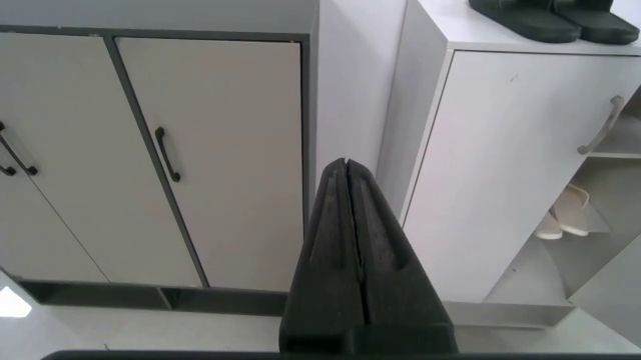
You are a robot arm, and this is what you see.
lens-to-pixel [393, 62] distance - 62.3 cm.
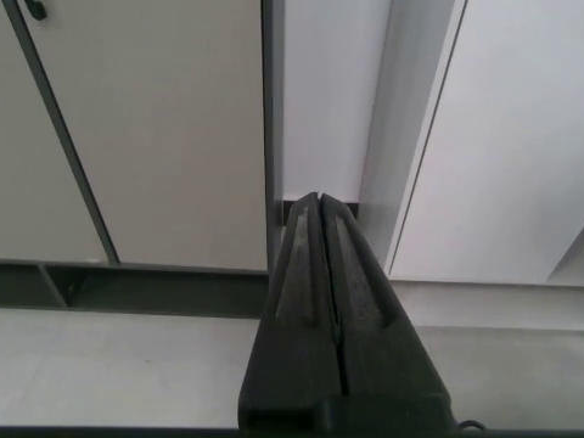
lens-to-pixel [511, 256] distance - 53.1 cm.
